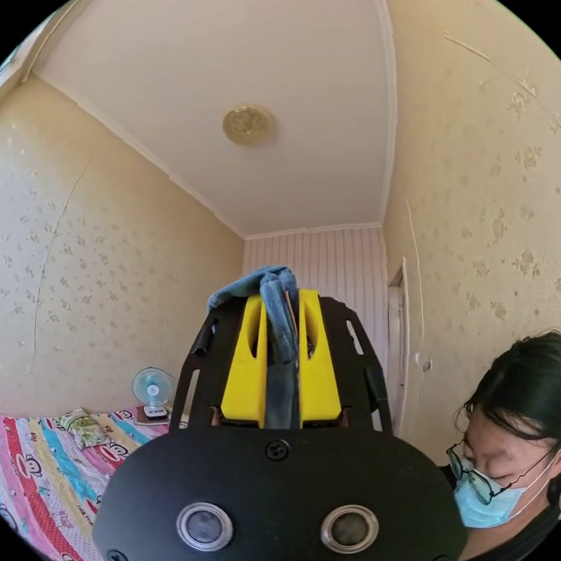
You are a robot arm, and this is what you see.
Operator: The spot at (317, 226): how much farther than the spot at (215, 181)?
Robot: About 0.68 m.
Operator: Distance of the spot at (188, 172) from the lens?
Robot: About 1.87 m.
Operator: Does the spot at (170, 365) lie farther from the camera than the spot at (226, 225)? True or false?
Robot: False.
